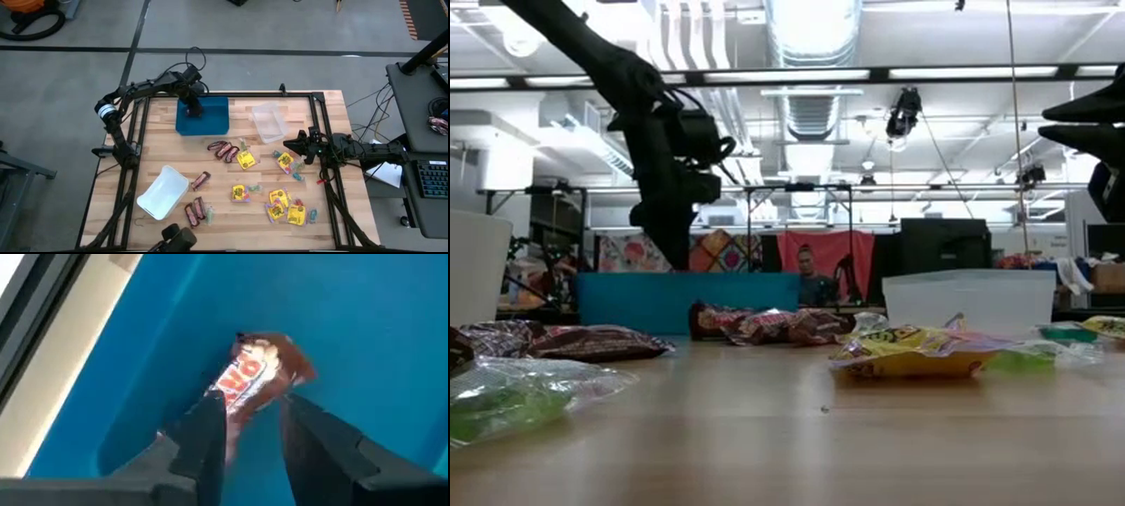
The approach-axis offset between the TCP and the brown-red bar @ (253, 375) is 51 millimetres.
